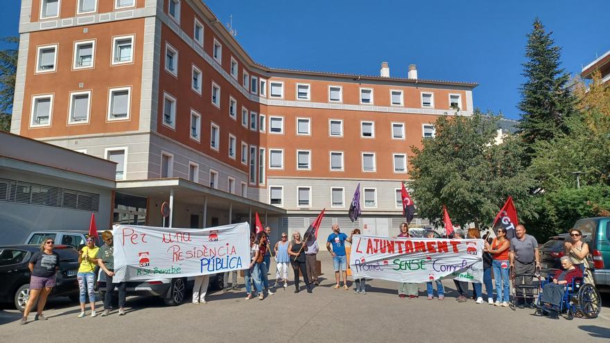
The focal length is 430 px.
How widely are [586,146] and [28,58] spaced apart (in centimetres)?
3218

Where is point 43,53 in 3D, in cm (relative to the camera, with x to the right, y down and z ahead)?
(-1575, -709, 2569)

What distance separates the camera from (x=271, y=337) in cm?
688

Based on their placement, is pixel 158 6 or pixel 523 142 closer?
pixel 158 6

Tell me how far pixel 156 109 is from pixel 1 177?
32.4 feet

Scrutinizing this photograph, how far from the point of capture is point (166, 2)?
26.0m

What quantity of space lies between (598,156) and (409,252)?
16646 millimetres

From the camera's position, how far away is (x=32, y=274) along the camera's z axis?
8586 mm

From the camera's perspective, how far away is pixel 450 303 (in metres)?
10.5

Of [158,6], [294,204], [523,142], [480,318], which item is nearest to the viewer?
[480,318]

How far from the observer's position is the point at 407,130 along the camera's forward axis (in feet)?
142

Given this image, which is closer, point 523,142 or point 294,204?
point 523,142

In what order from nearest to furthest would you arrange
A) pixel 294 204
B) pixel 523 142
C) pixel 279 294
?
1. pixel 279 294
2. pixel 523 142
3. pixel 294 204

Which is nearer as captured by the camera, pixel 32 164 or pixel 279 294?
pixel 279 294

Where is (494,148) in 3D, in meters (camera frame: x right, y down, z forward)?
(11.15, -1.35, 25.09)

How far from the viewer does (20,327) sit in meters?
7.99

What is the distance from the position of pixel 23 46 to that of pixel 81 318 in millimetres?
23642

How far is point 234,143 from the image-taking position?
117ft

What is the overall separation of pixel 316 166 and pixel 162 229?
3105cm

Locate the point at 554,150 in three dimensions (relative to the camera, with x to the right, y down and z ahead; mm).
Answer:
(15162, -1304, 25891)

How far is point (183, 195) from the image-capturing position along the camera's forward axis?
22781 millimetres

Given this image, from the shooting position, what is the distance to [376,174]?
1649 inches

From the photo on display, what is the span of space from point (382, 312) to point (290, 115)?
33791 mm
